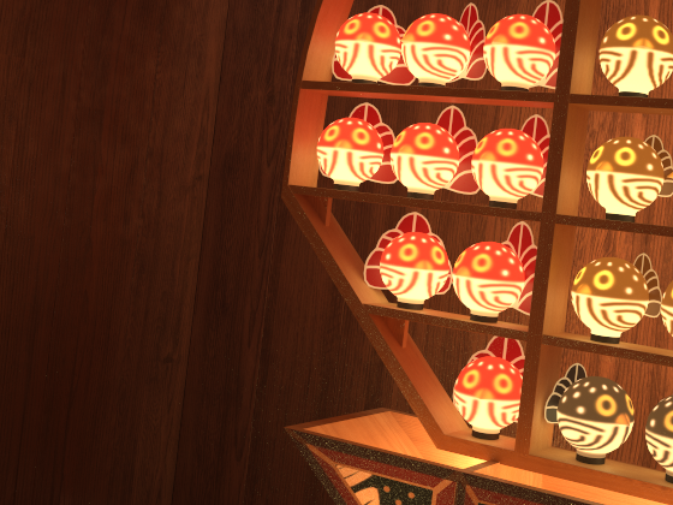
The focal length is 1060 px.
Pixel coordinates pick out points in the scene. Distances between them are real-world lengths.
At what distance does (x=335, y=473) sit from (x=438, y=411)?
0.75 ft

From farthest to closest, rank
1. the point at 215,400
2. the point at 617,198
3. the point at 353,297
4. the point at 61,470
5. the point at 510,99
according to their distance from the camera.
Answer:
the point at 215,400 > the point at 61,470 > the point at 353,297 > the point at 510,99 > the point at 617,198

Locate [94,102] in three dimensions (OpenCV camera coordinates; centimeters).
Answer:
(-62, -39, 283)

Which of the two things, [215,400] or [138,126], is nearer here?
[138,126]

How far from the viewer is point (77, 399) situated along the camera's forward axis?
292 cm

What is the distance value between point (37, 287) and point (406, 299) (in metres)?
1.10

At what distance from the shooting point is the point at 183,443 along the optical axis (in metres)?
3.25

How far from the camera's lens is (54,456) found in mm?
2884

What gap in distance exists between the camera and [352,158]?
7.10 ft

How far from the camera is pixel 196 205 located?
3.19m

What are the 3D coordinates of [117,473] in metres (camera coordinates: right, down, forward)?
(-0.60, 0.61, 3.07)

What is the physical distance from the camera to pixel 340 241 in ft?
7.38

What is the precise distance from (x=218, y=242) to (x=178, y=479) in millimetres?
714

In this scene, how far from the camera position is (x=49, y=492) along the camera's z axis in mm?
2887

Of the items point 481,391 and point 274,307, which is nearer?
point 481,391

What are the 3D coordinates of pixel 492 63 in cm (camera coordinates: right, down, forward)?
(29, -36, 198)

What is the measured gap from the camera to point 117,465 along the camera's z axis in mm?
3068

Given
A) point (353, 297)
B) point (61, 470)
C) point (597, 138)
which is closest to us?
point (353, 297)

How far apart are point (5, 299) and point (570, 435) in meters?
1.48

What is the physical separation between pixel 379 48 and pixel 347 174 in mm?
265

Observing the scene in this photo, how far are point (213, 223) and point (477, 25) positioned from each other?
1.32 meters

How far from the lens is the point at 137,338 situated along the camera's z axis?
3.07 m

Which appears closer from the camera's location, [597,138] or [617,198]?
[617,198]
